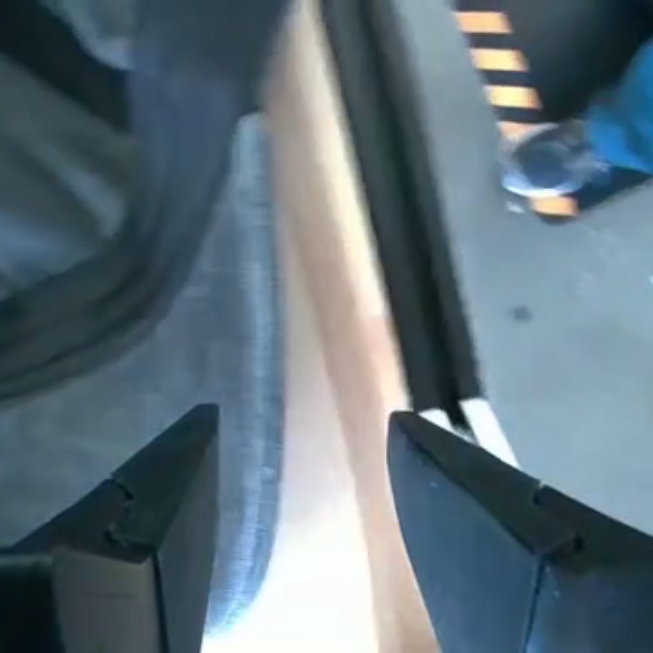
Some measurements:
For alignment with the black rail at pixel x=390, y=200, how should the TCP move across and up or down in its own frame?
Right 1.2 inches / up 1.3 inches
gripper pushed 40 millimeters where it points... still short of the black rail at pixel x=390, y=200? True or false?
True
